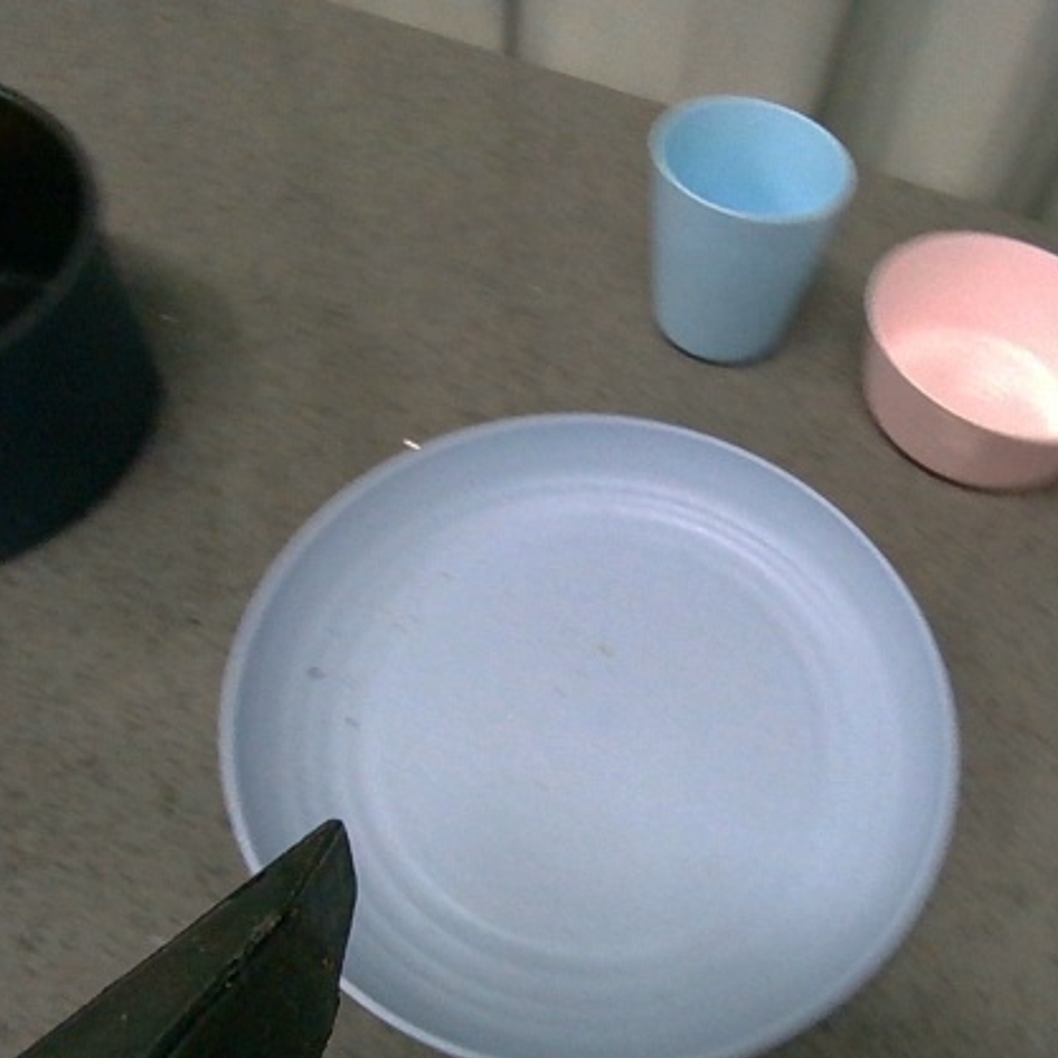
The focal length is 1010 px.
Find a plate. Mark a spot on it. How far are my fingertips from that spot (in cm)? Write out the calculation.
Where the fingertips would meet: pixel (747, 848), depth ≈ 10.0 cm
Plate: pixel (612, 698), depth ≈ 32.8 cm
Ahead = object depth - fingertip depth = 32.8 - 10.0 = 22.8 cm
Right of the fingertips ≈ -2.6 cm
Down from the fingertips ≈ 0.3 cm
Distance = √(ahead² + right² + down²) = √(22.8² + (-2.6)² + 0.3²) = 22.9 cm
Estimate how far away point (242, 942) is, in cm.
8.0
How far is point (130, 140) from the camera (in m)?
0.465
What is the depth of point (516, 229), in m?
0.466
